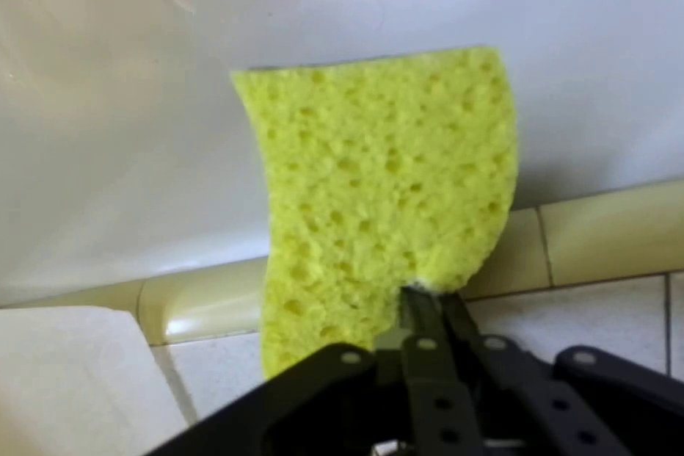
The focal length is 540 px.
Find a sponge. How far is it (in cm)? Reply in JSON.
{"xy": [377, 176], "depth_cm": 14.7}
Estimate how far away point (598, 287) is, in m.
0.17
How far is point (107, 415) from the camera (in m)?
0.24
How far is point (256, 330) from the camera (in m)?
0.20
